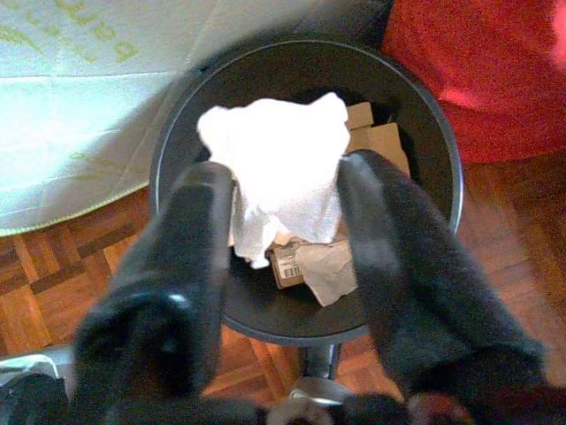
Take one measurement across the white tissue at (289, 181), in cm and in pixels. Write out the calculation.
Physical span ≈ 4.3 cm
Edge pixels: (265, 98), (307, 240)
Span in pixels = √((307 − 265)² + (240 − 98)²) = 148 px
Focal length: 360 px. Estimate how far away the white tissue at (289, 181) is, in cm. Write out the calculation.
Depth = focal length × physical span / span in pixels = 360 × 4.3 / 148 = 10.5 cm
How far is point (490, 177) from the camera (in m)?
0.586
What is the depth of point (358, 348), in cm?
60.2
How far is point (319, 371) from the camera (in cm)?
58.3
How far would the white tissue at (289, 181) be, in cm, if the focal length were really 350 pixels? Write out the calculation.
Depth = focal length × physical span / span in pixels = 350 × 4.3 / 148 = 10.2 cm
